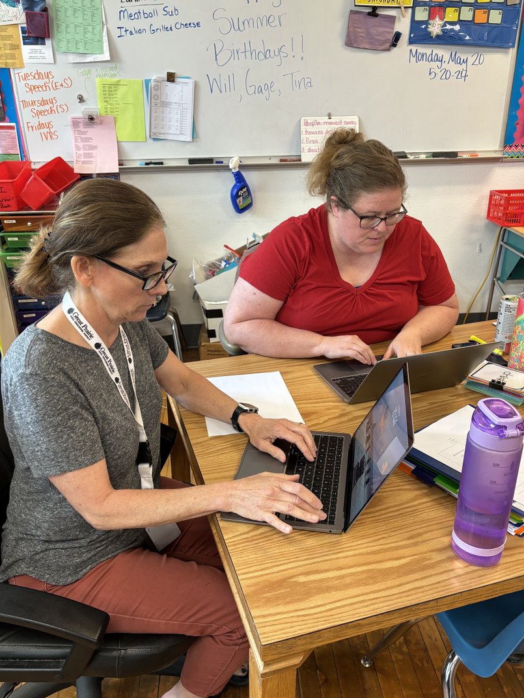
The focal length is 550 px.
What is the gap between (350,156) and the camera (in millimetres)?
1585

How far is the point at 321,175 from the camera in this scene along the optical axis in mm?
1686

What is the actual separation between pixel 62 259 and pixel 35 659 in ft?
2.38

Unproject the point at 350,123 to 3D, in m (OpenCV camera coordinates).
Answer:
(0.48, -1.22, 3.00)

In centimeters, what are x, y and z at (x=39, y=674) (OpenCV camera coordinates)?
(-40, 58, 99)

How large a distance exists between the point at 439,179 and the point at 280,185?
3.08 ft

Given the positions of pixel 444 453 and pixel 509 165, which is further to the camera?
pixel 509 165

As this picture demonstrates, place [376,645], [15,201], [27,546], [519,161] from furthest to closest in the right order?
1. [519,161]
2. [15,201]
3. [376,645]
4. [27,546]

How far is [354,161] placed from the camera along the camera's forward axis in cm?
156

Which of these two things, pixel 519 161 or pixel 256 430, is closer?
pixel 256 430

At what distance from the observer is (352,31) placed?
111 inches

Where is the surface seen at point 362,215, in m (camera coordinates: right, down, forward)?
(0.28, -0.37, 1.54)

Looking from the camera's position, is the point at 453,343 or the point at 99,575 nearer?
the point at 99,575

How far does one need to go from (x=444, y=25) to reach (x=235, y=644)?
305 cm

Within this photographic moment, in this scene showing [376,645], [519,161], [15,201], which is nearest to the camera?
[376,645]

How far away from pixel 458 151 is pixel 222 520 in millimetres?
2861

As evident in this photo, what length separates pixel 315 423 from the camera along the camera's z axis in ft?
4.11

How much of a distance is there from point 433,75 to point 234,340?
2.19m

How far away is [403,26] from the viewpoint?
9.40 feet

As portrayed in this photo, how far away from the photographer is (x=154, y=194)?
3062 millimetres

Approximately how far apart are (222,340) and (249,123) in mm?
1656

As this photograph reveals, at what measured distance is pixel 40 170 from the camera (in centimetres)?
272

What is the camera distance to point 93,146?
2.89m
